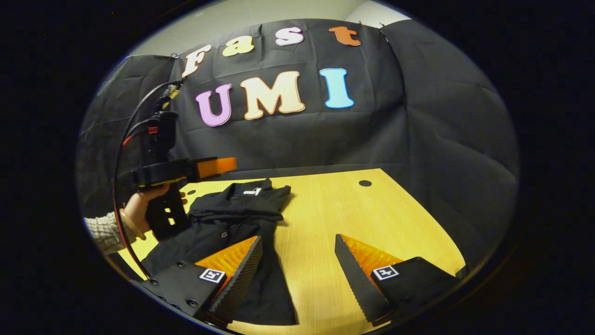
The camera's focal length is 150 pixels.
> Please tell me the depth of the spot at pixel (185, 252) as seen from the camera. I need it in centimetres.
27.3 centimetres
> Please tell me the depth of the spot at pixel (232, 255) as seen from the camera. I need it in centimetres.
10.2 centimetres
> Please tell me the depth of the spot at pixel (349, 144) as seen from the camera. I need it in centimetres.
83.3 centimetres
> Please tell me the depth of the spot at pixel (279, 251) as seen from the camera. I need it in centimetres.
30.7 centimetres
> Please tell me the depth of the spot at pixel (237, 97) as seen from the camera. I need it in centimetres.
77.3 centimetres
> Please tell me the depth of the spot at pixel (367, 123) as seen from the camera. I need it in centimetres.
76.0 centimetres
